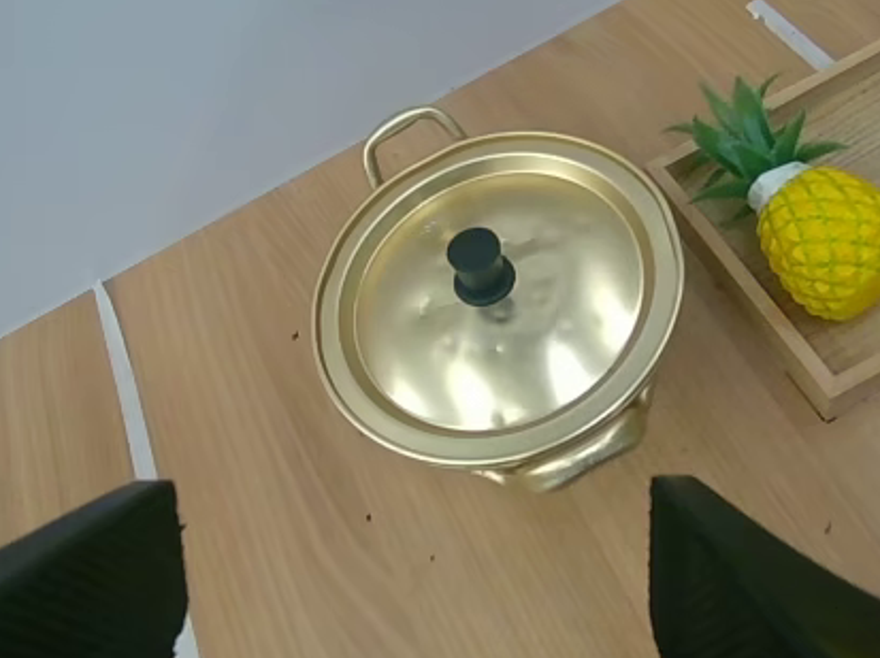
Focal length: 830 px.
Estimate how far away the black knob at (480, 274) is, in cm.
35.6
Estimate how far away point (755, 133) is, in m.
0.391
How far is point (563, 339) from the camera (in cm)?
34.6
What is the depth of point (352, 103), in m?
0.517
